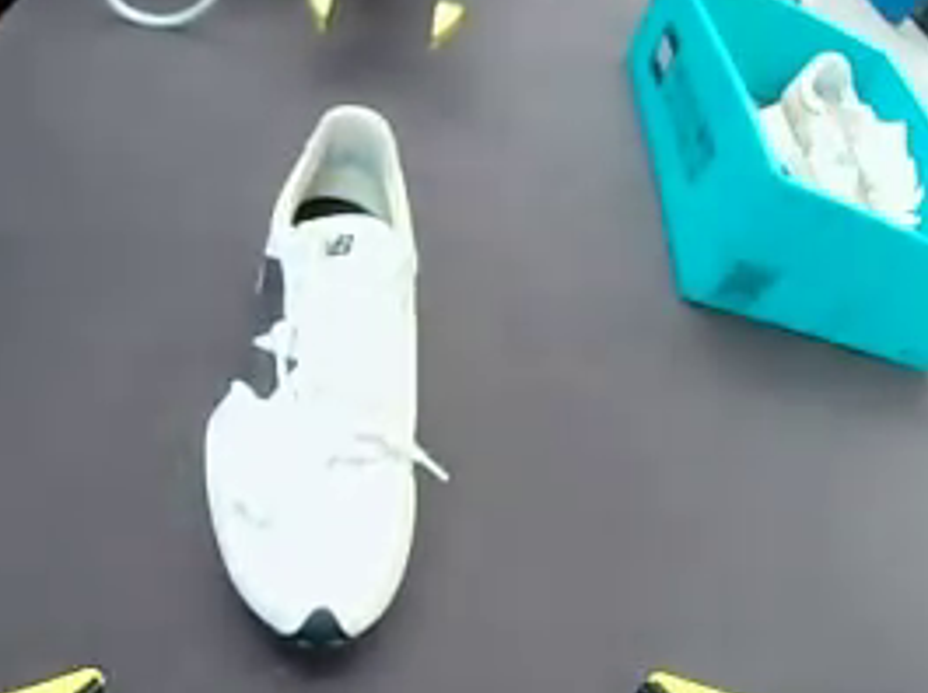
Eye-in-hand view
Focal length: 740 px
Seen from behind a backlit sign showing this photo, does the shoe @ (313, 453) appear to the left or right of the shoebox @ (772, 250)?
right
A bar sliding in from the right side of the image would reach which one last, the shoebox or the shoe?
the shoe
